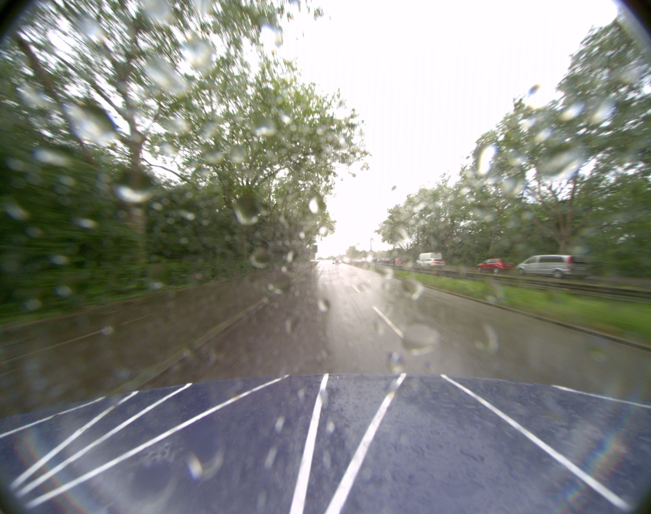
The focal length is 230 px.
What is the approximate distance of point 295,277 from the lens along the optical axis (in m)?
17.1

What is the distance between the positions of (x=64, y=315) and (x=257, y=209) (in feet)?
73.4

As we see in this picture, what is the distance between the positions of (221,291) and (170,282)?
2.01 m

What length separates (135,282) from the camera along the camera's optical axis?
26.4ft

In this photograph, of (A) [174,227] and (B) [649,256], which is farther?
(B) [649,256]

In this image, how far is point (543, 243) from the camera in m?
26.8

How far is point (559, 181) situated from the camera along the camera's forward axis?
3089 centimetres

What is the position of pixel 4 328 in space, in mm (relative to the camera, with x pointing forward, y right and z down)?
(4636, -6542, 1400)

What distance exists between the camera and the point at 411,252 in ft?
211

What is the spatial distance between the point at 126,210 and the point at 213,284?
579 cm

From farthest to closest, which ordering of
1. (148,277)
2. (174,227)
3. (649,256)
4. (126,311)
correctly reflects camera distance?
(649,256) > (174,227) > (148,277) > (126,311)

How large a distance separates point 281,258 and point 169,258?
2086cm

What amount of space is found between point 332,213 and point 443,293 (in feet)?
181

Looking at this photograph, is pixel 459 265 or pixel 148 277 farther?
pixel 459 265

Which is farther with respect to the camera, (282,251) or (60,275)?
(282,251)

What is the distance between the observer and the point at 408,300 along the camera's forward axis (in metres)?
8.55

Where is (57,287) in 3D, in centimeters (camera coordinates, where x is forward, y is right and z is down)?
(536, -632, 67)

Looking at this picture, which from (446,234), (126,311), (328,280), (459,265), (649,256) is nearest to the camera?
(126,311)

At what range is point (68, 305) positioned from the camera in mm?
5841

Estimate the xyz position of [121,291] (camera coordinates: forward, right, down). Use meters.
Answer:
(7.31, -6.57, 1.01)

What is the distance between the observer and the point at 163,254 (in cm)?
973

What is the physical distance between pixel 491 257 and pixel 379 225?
39.9 m

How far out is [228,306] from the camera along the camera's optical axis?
7666 millimetres
